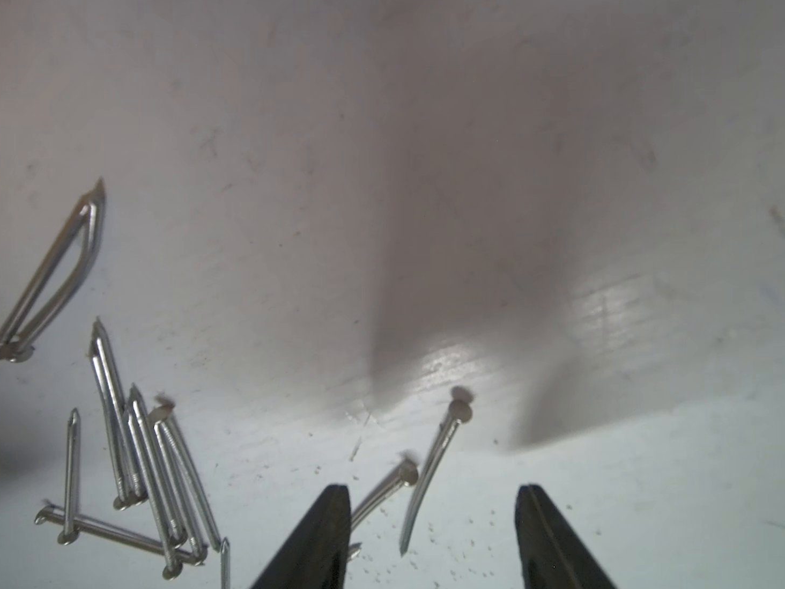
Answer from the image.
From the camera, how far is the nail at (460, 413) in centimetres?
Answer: 10 centimeters
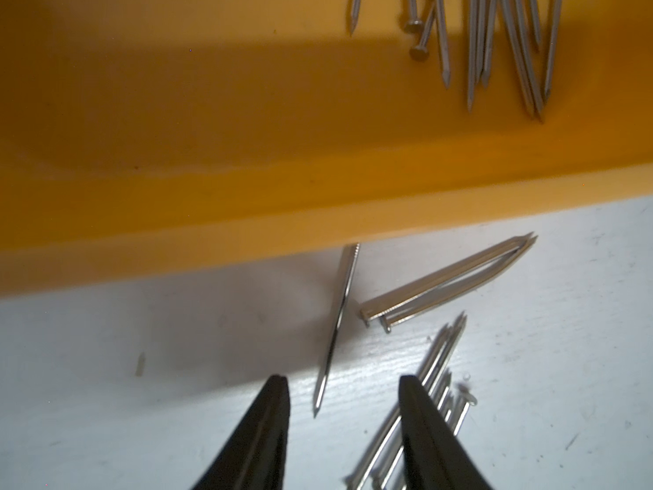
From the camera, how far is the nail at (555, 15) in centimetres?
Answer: 11 centimeters
